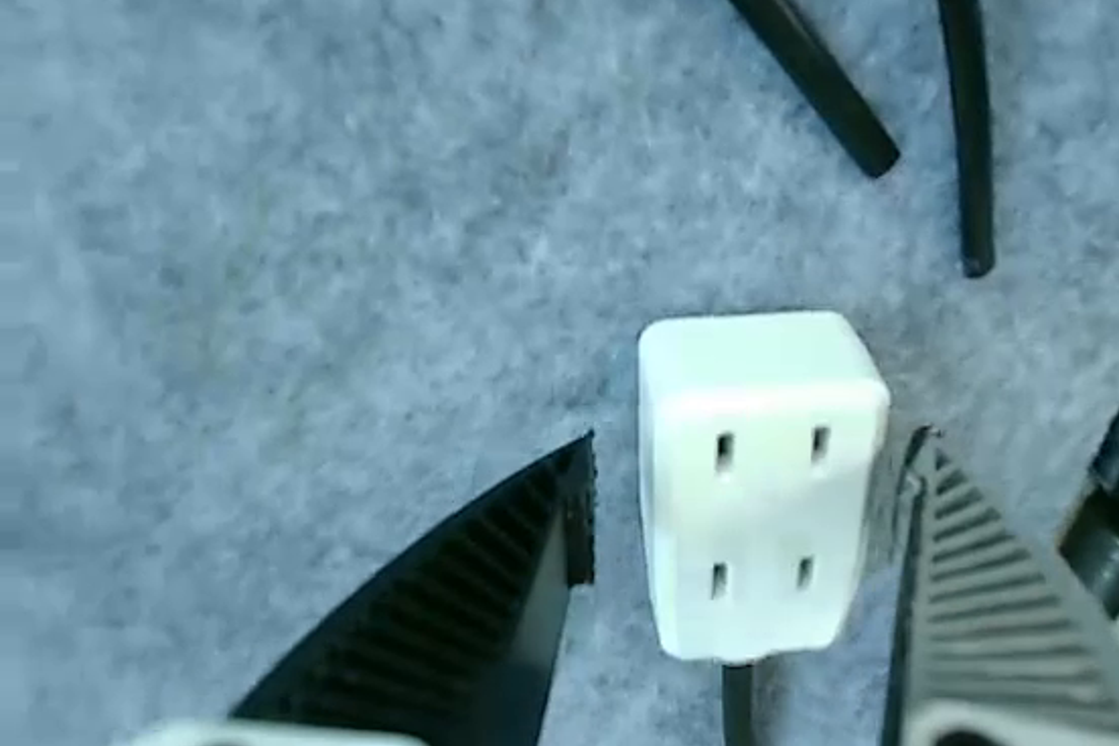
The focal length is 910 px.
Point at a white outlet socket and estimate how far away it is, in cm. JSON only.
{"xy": [755, 513], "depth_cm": 11.8}
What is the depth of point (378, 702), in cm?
8.4
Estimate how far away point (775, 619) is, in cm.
12.9
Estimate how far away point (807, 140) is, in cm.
11.3
